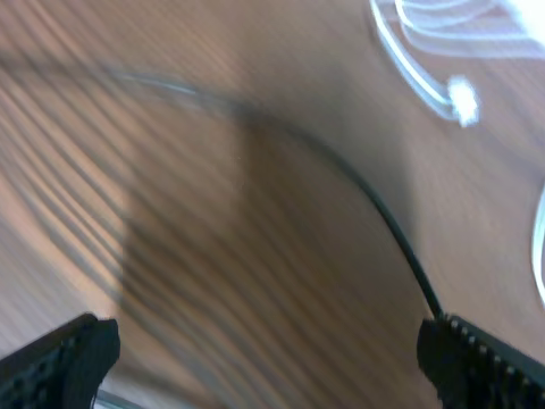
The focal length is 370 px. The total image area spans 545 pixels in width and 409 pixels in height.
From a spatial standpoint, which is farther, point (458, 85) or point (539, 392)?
point (458, 85)

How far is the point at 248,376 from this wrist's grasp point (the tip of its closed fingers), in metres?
0.08

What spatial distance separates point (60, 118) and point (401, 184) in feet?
0.59

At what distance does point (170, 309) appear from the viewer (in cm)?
16.1

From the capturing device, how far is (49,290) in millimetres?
150

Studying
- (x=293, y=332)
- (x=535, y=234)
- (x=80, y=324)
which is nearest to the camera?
(x=80, y=324)

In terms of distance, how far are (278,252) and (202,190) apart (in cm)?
4.8

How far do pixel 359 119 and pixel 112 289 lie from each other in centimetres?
15.9

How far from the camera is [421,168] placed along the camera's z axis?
0.22 metres

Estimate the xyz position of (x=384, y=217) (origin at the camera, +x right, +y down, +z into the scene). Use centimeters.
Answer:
(6.2, 0.7, 20.4)

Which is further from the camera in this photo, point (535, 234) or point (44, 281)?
point (535, 234)

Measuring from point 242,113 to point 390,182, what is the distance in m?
0.09

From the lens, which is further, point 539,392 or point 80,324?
point 80,324

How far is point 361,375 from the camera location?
0.579 ft

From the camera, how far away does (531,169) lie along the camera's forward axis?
0.807ft

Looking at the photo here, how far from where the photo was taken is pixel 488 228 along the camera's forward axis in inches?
8.74

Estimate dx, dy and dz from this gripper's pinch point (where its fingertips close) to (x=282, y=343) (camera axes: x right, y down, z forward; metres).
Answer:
(0.006, 0.031, 0.075)

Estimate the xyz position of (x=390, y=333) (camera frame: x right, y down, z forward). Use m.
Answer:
(0.059, 0.065, 0.186)

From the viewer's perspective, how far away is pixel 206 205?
17.8 centimetres

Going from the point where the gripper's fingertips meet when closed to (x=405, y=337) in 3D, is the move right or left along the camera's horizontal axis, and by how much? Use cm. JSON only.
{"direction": "right", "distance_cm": 7.0}

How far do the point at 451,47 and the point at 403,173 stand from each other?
0.367 ft

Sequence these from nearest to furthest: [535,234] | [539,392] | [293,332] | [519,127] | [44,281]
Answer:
[539,392]
[44,281]
[293,332]
[535,234]
[519,127]

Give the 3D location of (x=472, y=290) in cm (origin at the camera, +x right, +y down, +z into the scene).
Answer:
(11.3, 4.8, 20.7)

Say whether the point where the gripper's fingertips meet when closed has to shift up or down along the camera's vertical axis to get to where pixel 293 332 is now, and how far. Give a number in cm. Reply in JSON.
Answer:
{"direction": "down", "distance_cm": 2.6}

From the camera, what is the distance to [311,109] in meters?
0.21

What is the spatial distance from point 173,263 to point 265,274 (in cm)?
4.3

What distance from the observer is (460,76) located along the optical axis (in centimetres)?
25.1
